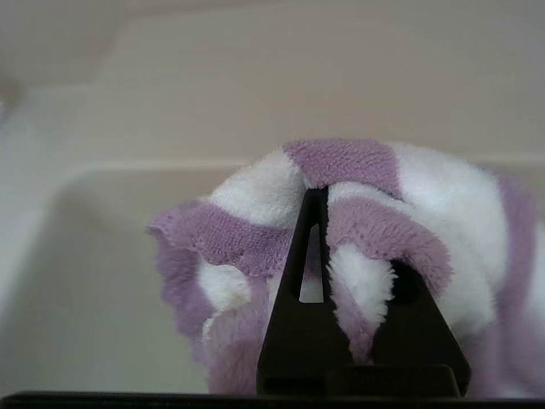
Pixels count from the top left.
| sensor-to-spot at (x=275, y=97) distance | 17.7 cm |
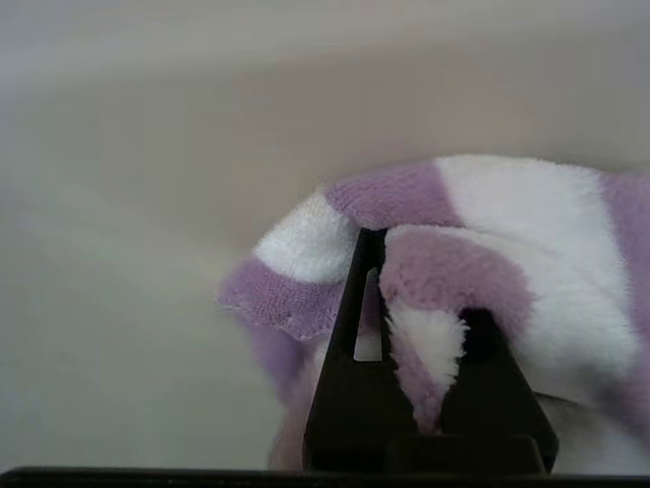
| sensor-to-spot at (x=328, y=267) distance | 12.6 cm |
